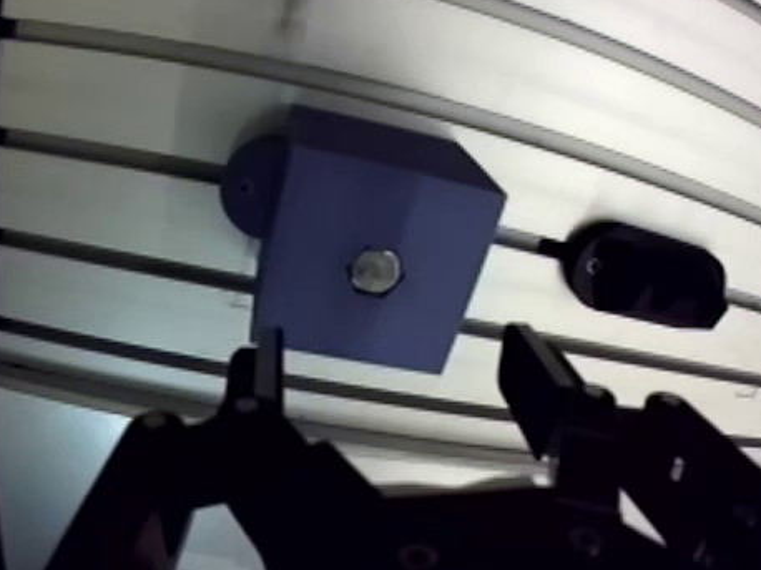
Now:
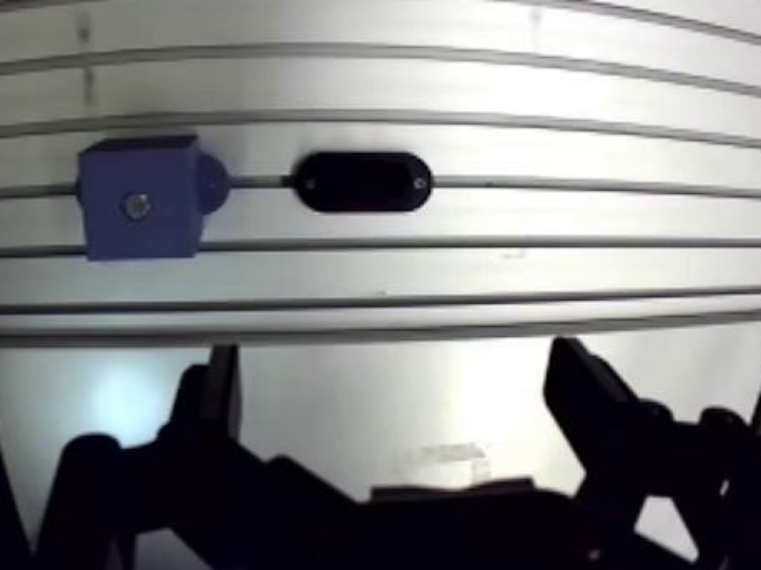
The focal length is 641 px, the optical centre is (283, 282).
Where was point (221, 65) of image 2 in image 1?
[526, 42]
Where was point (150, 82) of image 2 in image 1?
[404, 29]
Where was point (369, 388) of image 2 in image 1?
hidden
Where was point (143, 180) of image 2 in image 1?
[400, 228]
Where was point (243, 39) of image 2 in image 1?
[570, 13]
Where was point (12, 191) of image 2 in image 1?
[94, 147]
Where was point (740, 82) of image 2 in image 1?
out of view
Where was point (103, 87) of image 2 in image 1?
[317, 11]
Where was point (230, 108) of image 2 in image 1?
[517, 116]
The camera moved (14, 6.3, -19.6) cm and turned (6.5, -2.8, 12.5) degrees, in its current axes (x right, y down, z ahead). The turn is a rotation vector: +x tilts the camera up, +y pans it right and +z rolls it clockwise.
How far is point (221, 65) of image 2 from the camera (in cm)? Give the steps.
In image 1: (526, 42)
Lens distortion: too large to triangulate
Estimated depth ≈ 44.8 cm
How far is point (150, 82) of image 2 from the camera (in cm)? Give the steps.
In image 1: (404, 29)
Lens distortion: too large to triangulate
Estimated depth ≈ 45.1 cm
